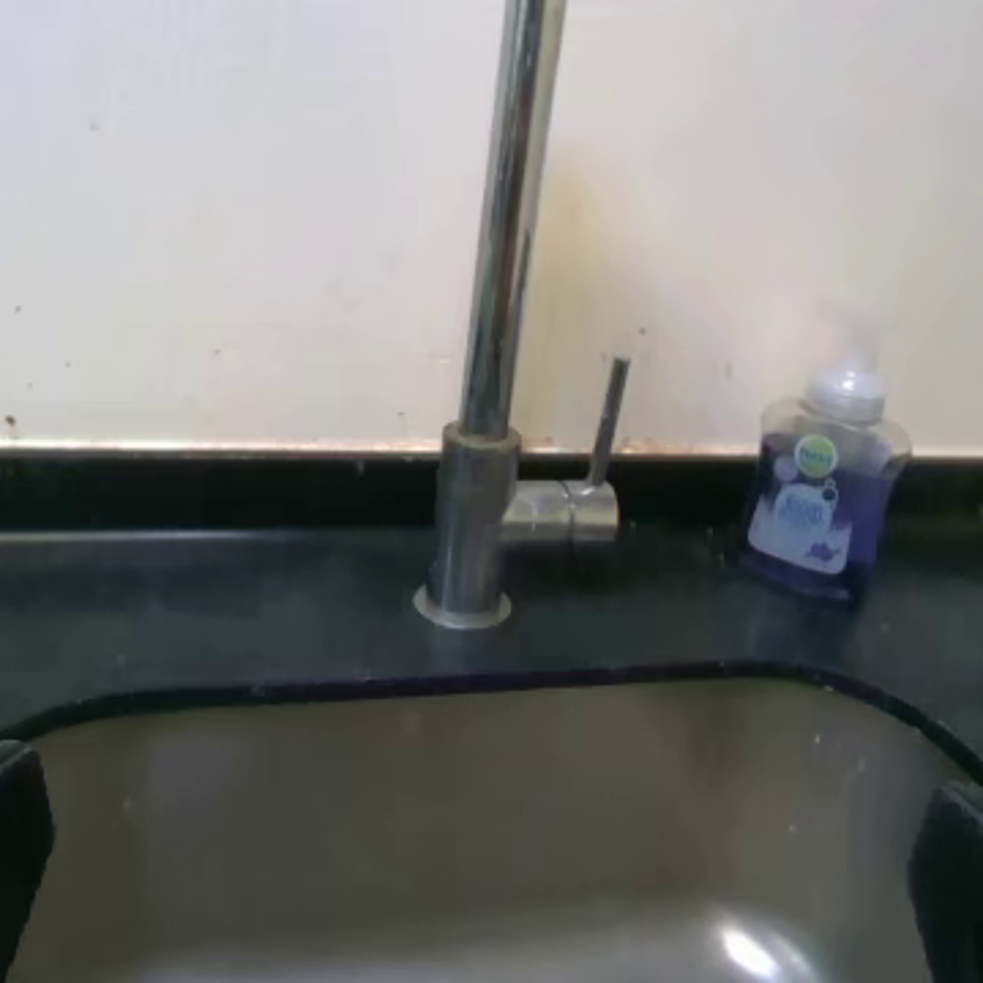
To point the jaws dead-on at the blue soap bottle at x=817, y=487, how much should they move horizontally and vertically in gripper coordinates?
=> Move the gripper 18.0 cm right and 15.4 cm down.
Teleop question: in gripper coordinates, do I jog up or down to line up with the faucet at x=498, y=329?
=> For pointing at the faucet at x=498, y=329, the required vertical shift in gripper coordinates is down.
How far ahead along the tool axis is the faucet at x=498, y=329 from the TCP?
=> About 30.4 cm along the axis.
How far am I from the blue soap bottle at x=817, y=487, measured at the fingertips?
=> 43.9 cm from the fingertips.
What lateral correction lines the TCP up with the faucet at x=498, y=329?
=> Probably 0.2 cm right.
